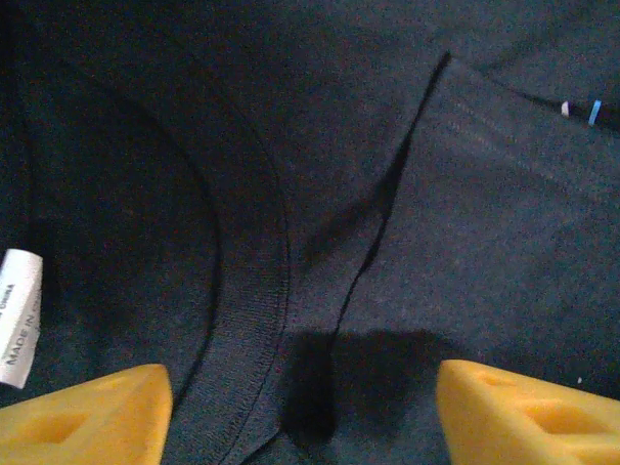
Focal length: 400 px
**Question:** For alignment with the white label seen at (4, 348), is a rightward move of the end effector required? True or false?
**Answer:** false

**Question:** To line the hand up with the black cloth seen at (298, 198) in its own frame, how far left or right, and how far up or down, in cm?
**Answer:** To line the gripper up with the black cloth seen at (298, 198) in its own frame, it should move 0.1 cm left and 2.5 cm up.

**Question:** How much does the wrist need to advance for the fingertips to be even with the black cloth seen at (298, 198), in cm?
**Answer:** The along-axis distance from the fingertips to the black cloth seen at (298, 198) works out to 5.5 cm.

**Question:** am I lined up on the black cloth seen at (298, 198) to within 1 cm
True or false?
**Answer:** false

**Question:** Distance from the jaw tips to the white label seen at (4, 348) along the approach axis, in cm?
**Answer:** The forward distance from the fingertips along the gripper's pointing direction to the white label seen at (4, 348) is 1.0 cm.

